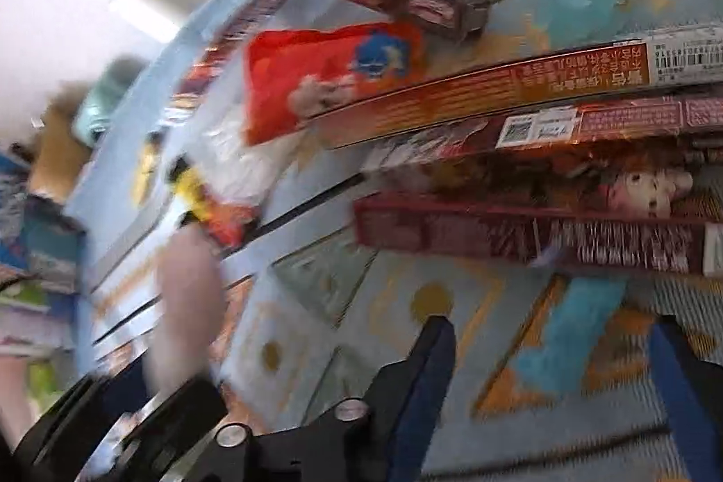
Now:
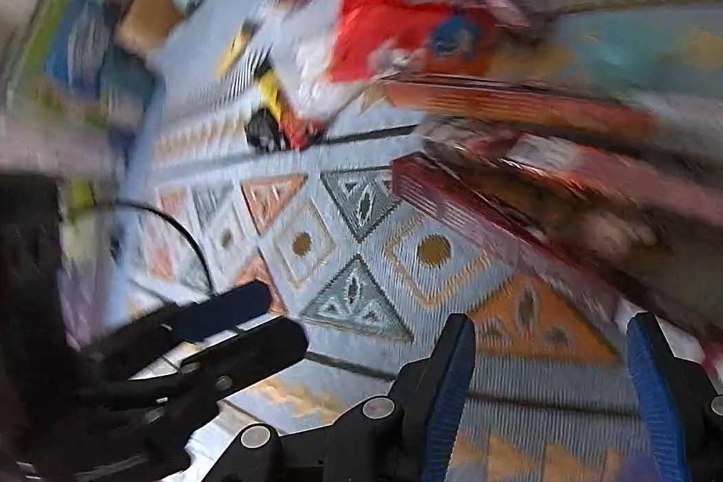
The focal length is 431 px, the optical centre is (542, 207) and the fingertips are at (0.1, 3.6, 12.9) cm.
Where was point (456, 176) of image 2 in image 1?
[433, 198]
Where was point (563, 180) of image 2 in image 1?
[571, 143]
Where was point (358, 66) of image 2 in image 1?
[280, 114]
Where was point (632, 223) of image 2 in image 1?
[665, 173]
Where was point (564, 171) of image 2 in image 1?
[569, 134]
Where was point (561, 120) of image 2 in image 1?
[540, 89]
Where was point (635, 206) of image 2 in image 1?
[673, 141]
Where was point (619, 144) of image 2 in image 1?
[615, 93]
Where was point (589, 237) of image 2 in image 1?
[625, 207]
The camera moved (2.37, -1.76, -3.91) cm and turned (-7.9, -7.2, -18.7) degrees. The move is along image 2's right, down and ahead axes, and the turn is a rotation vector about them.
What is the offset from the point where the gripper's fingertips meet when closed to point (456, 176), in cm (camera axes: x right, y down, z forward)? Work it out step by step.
In image 1: (433, 198)
Lens distortion: small
With the camera's turn undone = (433, 198) rotated by (7.9, 7.2, 18.7) degrees = (505, 114)
Shift in y = 114 - 176 = -62 px
Pixels from centre = 114 - 207 = -93 px
Depth = (focal length * move down - pixels from centre * move ahead) / shift = (431 * (-1.76) - (-93) * (-3.91)) / (-62) = (-758.56 - 363.63) / (-62) = -1122.19 / (-62) = 18.1 cm
Right of the camera = (x - centre x) * depth / focal length = (456 - 542) * 18.1 / 431 = -3.6 cm
Down from the camera = (y - centre y) * depth / focal length = (176 - 207) * 18.1 / 431 = -1.3 cm
From the fingertips = (right, down, depth) - fingertips = (-3.6, -1.3, 18.1) - (0.1, 3.6, 12.9) = (-3.7, -4.9, 5.2) cm
Would closing now pinch that exact spot? no
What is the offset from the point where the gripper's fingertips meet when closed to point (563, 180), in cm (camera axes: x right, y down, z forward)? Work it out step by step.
In image 1: (571, 143)
Lens distortion: small
With the camera's turn undone = (571, 143) rotated by (7.9, 7.2, 18.7) degrees = (657, 102)
Shift in x = 657 - 563 = 94 px
Pixels from centre = 657 - 542 = 115 px
Depth = (focal length * move right - pixels from centre * move ahead) / shift = (431 * 2.37 - 115 * (-3.91)) / 94 = (1021.47 - (-449.65)) / 94 = 1471.12 / 94 = 15.7 cm
Right of the camera = (x - centre x) * depth / focal length = (563 - 542) * 15.7 / 431 = 0.8 cm
Down from the camera = (y - centre y) * depth / focal length = (180 - 207) * 15.7 / 431 = -1.0 cm
From the fingertips = (right, down, depth) - fingertips = (0.8, -1.0, 15.7) - (0.1, 3.6, 12.9) = (0.7, -4.6, 2.8) cm
Would closing now pinch that exact spot? no
